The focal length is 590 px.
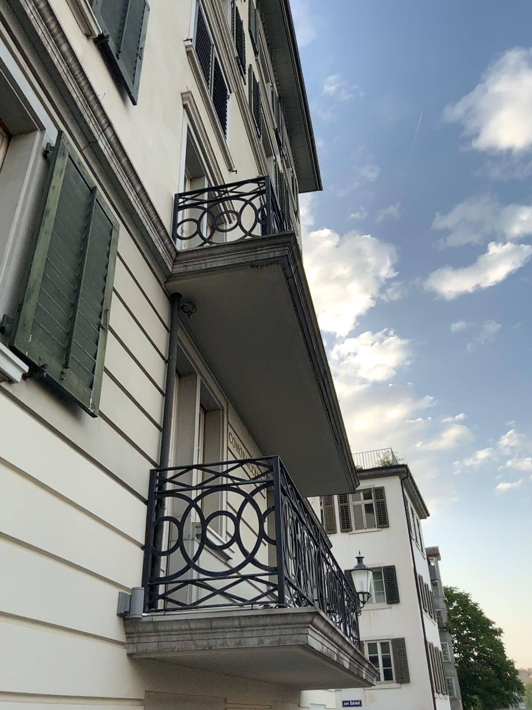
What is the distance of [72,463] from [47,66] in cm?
207

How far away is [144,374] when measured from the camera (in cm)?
409

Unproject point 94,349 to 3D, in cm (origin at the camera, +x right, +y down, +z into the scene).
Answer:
(-93, -2, 317)

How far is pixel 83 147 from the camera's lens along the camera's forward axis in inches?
133

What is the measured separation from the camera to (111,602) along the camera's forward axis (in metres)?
3.11

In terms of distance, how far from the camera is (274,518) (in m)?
3.52

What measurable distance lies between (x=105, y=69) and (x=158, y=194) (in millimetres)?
996

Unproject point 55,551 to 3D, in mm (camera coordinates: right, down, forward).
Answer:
(-952, 893, 2662)

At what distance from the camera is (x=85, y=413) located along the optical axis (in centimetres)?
308

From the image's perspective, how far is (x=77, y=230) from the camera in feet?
10.4

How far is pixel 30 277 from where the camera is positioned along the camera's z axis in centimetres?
272

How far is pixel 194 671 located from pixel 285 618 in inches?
53.9

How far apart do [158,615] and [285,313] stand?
2.62 metres

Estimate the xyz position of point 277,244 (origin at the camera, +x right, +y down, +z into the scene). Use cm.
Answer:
(8, -83, 450)

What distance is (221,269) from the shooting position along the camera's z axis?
451 centimetres

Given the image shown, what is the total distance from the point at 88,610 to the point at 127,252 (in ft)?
7.24

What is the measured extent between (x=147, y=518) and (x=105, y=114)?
101 inches

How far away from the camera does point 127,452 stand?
3.61m
